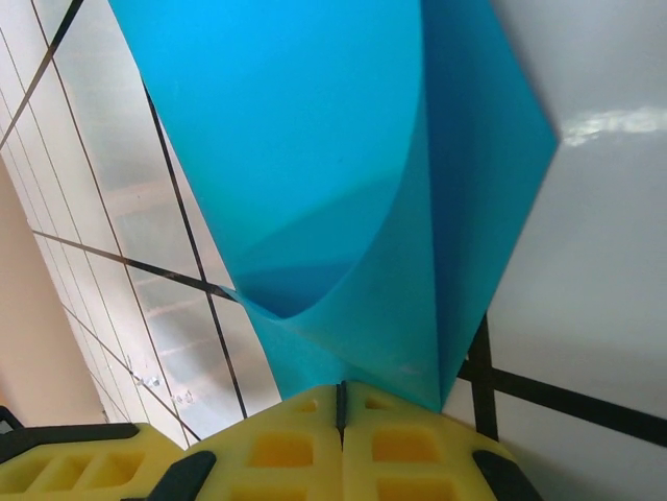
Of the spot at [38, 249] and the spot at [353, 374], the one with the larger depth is the spot at [38, 249].
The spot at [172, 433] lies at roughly 27.3 centimetres from the camera.
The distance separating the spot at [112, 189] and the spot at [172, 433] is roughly 17.3 centimetres.
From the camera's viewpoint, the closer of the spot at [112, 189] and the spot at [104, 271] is the spot at [112, 189].
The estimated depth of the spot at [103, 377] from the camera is 46.7 centimetres.
